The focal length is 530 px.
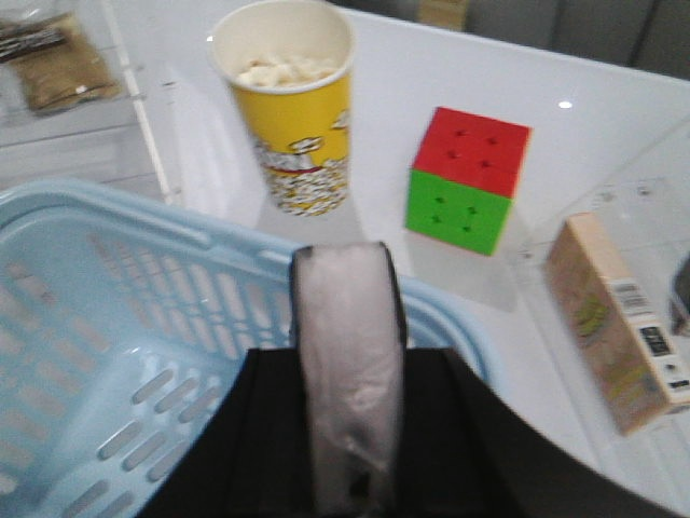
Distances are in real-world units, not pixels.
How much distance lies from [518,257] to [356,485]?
1.489 ft

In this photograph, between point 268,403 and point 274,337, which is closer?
point 268,403

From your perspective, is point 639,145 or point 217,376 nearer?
point 217,376

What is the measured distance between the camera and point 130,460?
40.8cm

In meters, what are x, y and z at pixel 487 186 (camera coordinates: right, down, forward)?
(0.122, -0.050, 0.443)

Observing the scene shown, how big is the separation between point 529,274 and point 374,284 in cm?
43.2

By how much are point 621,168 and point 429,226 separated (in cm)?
23.1

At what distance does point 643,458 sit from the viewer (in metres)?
0.41

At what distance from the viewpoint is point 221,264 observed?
1.032 feet

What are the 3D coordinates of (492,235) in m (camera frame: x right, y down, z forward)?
(0.137, -0.010, 0.483)

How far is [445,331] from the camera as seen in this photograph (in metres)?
0.27

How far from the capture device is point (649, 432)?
41.5 cm

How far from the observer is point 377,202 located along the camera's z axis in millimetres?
552

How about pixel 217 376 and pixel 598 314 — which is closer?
pixel 598 314

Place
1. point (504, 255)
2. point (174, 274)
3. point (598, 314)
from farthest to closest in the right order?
point (504, 255)
point (598, 314)
point (174, 274)

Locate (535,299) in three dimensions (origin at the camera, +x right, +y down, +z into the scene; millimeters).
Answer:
(176, 48, 484)

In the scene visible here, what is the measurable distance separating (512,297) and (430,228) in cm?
9.8

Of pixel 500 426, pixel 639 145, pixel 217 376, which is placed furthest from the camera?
pixel 639 145

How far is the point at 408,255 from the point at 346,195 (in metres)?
0.10

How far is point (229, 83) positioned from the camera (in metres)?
0.40

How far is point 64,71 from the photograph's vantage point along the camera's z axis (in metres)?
0.45

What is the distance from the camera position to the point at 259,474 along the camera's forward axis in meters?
0.08

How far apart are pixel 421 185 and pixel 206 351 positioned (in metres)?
0.23
